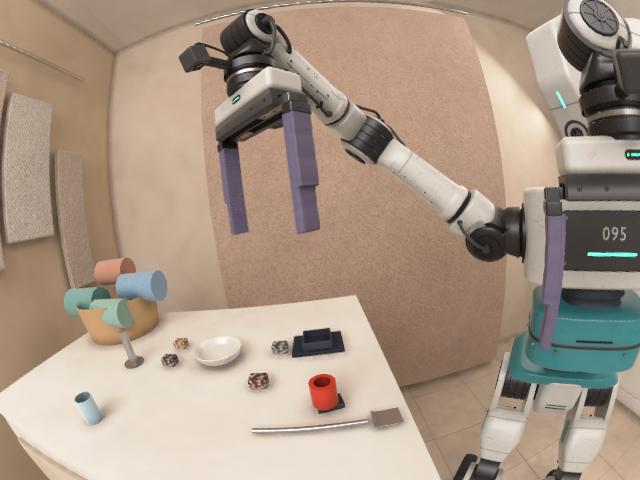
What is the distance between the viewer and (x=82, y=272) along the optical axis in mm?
1026

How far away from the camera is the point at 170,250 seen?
1458 millimetres

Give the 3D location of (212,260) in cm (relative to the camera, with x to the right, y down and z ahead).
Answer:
(-63.4, 12.1, 147.4)

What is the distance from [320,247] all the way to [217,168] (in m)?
0.633

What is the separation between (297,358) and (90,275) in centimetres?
134.9

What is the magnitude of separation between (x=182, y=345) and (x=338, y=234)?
848 millimetres

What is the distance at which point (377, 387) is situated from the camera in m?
0.420

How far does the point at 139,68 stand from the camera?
1272mm

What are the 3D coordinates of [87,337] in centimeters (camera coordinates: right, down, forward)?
(-83.7, 35.1, 64.9)

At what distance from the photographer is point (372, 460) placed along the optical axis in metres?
0.262

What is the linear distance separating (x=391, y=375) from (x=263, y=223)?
0.947 m

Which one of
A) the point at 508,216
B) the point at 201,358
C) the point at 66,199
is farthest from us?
the point at 66,199

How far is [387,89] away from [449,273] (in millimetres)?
1012

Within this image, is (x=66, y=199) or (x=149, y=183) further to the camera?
(x=149, y=183)

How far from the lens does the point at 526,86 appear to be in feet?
4.464

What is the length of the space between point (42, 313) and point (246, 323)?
1103 millimetres

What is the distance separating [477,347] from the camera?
1.379 metres

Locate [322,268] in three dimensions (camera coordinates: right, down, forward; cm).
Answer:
(1.2, 13.7, 127.4)

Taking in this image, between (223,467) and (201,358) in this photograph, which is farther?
(201,358)

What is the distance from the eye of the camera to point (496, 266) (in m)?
1.307

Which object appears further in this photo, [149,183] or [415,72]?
[149,183]

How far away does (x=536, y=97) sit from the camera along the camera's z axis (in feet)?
4.504

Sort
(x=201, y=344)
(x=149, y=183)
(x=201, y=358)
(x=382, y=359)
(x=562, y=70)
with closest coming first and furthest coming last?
(x=562, y=70) → (x=382, y=359) → (x=201, y=358) → (x=201, y=344) → (x=149, y=183)
